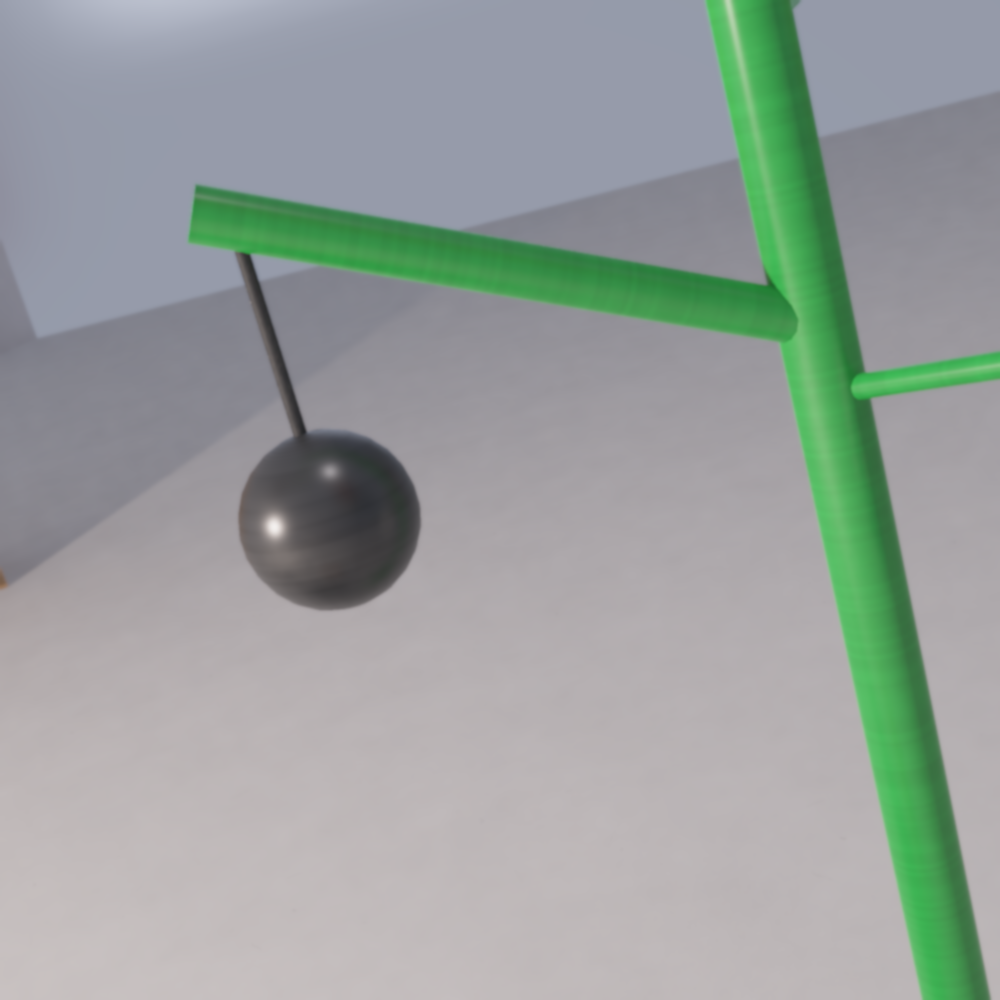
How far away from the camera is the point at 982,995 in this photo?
0.393 m

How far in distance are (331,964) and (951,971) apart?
1.398 feet

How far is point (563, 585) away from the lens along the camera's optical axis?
3.893ft

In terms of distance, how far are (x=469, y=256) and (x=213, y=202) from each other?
0.058 metres

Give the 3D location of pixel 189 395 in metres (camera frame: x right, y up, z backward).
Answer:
(-0.607, 0.204, -2.755)

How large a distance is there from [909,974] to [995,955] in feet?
0.123

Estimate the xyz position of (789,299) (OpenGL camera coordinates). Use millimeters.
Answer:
(69, 48, -338)

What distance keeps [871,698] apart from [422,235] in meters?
0.168

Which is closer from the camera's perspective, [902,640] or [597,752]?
[902,640]

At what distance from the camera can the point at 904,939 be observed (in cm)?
63.6

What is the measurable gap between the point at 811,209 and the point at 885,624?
4.21 inches

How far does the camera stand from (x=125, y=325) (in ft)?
14.910

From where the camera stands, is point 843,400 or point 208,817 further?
point 208,817

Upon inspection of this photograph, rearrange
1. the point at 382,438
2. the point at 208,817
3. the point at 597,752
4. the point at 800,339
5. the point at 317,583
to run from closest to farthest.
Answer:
1. the point at 317,583
2. the point at 800,339
3. the point at 597,752
4. the point at 208,817
5. the point at 382,438

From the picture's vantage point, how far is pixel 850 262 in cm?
222.2

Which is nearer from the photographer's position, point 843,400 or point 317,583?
point 317,583

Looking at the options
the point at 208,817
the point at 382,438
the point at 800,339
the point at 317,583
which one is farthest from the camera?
the point at 382,438

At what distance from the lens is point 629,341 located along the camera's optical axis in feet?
6.878

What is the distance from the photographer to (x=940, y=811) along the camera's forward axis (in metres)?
0.376

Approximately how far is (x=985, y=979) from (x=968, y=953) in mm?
13

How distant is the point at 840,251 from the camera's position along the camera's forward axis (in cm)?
33.8

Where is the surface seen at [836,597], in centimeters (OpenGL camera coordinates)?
(8.7, -2.5, -36.6)

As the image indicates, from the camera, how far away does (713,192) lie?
365.4 cm
